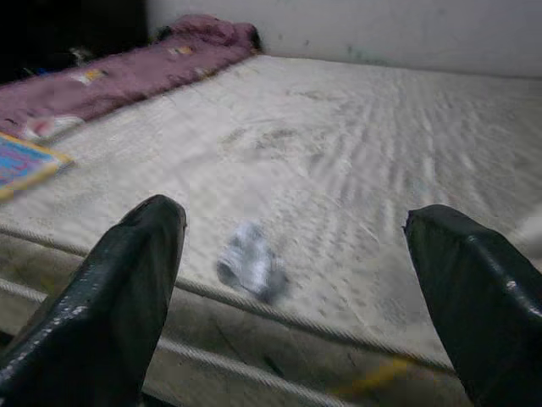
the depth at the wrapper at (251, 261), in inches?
approx. 14.3in

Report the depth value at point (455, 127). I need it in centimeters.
approx. 79.2cm

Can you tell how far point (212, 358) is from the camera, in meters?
approx. 0.357m

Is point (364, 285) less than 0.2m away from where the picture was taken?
nope

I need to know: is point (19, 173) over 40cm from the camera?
yep

